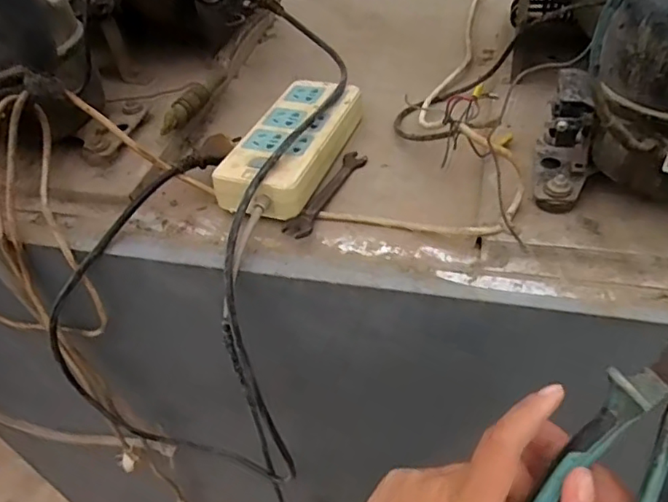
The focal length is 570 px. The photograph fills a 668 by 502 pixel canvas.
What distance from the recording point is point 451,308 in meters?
0.42

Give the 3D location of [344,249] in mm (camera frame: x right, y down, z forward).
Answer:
(9, -1, 459)

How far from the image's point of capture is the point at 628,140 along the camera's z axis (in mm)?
362

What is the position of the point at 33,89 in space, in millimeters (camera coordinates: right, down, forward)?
(-241, -130, 461)

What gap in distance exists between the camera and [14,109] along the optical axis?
47.1cm

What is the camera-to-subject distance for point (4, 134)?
1.572 ft

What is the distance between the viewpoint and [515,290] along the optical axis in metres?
0.41

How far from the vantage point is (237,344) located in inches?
18.50

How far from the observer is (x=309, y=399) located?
81.7cm

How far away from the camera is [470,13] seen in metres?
0.73

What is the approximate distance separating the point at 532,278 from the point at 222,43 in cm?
48.3

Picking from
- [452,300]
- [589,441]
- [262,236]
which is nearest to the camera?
[589,441]

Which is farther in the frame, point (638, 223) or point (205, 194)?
point (205, 194)

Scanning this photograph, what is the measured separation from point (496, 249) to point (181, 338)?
1.091 ft

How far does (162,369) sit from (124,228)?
19.8cm

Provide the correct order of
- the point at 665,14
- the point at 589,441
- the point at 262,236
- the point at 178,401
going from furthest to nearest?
1. the point at 178,401
2. the point at 262,236
3. the point at 665,14
4. the point at 589,441

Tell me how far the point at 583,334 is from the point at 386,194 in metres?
0.20

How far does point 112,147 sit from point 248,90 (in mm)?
198

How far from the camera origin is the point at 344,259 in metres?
0.45

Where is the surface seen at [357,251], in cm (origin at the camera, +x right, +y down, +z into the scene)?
(1.9, 0.0, 45.5)

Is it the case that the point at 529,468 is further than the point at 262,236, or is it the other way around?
the point at 262,236

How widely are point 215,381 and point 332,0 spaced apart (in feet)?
1.83

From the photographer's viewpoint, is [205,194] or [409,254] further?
[205,194]
